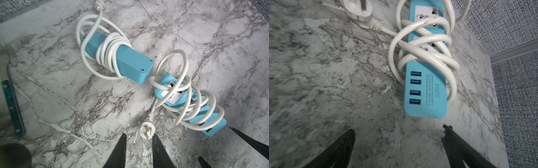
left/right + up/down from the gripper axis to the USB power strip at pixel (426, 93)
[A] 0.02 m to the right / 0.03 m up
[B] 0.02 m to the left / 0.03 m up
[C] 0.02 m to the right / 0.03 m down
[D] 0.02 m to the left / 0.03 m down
A

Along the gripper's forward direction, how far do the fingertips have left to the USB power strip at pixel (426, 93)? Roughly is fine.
0.03 m

